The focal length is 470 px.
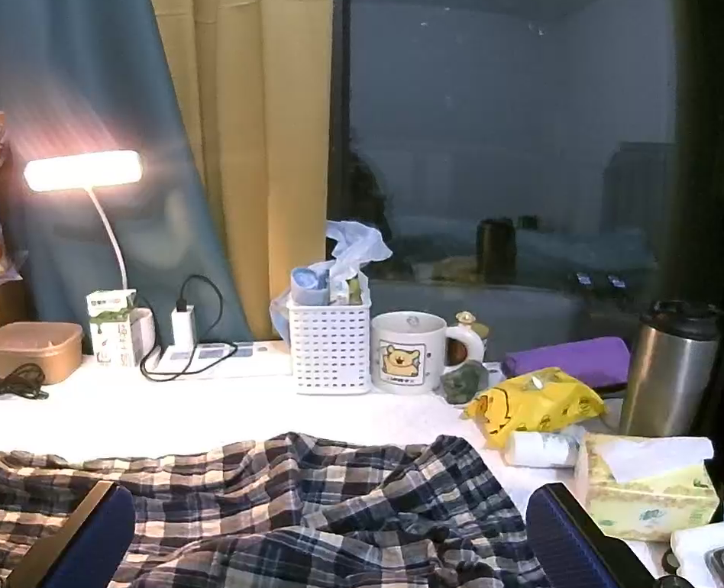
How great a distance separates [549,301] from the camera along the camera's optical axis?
85.3 centimetres

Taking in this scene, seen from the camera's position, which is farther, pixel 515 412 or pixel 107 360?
pixel 107 360

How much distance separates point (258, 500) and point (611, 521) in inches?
11.08

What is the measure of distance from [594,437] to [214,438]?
382 mm

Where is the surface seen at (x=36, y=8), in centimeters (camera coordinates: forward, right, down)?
(46.7, -45.0, -43.6)

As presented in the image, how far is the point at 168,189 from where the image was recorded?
552mm

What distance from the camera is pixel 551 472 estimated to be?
410mm

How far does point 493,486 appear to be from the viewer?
13.93 inches

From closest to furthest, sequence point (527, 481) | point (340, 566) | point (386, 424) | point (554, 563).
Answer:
1. point (554, 563)
2. point (340, 566)
3. point (527, 481)
4. point (386, 424)

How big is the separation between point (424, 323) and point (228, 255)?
0.280 metres

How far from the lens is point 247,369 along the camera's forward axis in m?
0.617

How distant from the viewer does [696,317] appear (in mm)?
369

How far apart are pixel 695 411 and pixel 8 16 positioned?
1005mm

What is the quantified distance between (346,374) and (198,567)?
0.357 metres

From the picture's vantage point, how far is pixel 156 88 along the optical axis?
49.1cm

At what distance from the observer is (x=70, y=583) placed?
0.062 metres

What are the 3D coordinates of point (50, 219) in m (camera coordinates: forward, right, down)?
(0.584, -0.455, -0.125)

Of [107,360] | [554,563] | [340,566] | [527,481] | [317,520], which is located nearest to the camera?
[554,563]

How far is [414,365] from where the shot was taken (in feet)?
1.860

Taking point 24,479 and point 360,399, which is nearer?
point 24,479

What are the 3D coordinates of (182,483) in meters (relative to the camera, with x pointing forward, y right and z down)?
(0.363, -0.154, 0.161)

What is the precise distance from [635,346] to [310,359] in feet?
1.207
